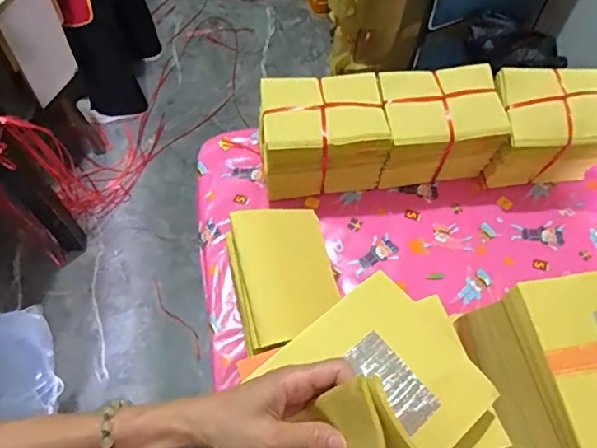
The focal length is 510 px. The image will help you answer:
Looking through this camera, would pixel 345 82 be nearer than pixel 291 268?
No

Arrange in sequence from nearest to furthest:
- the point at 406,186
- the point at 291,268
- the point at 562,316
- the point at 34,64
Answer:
the point at 562,316 < the point at 291,268 < the point at 406,186 < the point at 34,64

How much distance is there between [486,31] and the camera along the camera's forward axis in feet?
4.14

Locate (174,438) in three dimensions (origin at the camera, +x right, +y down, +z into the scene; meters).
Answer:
(-0.090, 0.156, 0.367)

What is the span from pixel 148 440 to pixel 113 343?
3.758 feet

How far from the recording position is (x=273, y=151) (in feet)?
2.13

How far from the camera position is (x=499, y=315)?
21.07 inches

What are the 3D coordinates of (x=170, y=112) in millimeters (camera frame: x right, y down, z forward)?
(-435, -380, 1722)

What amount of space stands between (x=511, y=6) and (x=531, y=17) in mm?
76

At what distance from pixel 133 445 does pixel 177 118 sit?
4.845ft

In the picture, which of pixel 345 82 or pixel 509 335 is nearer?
pixel 509 335

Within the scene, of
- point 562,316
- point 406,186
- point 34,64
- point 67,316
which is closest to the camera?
point 562,316

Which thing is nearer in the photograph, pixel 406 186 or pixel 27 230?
pixel 406 186

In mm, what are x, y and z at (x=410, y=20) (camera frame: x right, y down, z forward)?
(329, -598, 1483)

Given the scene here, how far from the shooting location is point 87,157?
1.64m

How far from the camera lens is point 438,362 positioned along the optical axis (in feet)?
1.58

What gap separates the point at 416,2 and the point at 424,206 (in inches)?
35.61

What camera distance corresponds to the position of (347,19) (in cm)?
157.6

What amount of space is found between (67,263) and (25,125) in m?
0.49

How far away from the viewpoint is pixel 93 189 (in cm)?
155.2

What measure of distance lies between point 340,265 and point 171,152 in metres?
1.08

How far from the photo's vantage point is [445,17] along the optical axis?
129.8 centimetres

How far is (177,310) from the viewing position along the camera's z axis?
4.805ft
